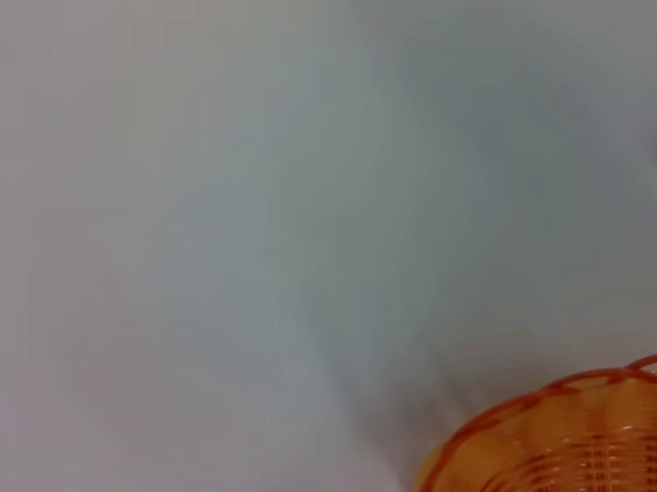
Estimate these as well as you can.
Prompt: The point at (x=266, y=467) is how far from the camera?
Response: 0.236 m

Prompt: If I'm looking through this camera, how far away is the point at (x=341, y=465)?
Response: 0.239 m

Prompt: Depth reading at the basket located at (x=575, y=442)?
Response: 0.229 m

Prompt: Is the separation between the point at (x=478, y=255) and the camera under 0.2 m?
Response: No

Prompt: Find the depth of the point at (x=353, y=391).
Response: 0.248 m

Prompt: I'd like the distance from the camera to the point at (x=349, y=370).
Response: 0.250 m

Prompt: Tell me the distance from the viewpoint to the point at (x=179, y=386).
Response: 0.242 m

